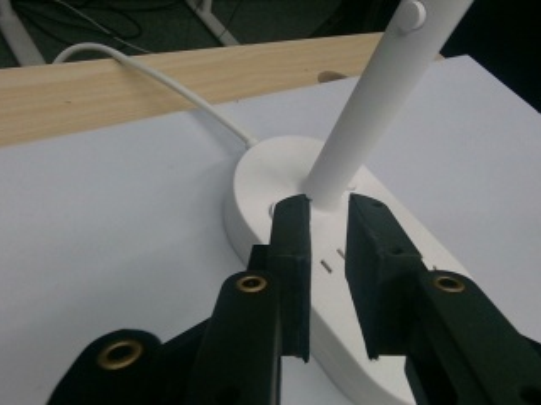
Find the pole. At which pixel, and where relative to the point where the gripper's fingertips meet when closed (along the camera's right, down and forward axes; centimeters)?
(376, 102), offset (2.7, -4.9, 4.0)

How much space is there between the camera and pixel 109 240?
0.640 feet

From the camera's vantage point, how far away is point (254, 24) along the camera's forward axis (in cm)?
187.4

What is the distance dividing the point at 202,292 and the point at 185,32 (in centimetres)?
172.2

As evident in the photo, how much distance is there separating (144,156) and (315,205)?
113 millimetres

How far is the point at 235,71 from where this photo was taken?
0.359 meters

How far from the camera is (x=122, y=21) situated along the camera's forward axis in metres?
1.588

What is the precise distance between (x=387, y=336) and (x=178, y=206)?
6.43 inches

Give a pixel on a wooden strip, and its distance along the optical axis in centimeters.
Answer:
(63, 102), 27.2 centimeters

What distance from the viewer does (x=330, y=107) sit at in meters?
0.328

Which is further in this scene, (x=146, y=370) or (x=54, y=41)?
(x=54, y=41)

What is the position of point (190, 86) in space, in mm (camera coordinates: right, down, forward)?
(-70, -101, 324)

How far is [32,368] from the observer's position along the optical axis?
15.4 cm

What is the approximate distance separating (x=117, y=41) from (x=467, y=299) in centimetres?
169.7

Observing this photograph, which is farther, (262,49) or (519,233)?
(262,49)

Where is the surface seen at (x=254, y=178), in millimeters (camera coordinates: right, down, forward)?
(-9, -14, 209)

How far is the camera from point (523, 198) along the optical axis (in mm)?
327

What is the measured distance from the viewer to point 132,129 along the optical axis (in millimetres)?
246

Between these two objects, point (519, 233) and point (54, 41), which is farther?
point (54, 41)
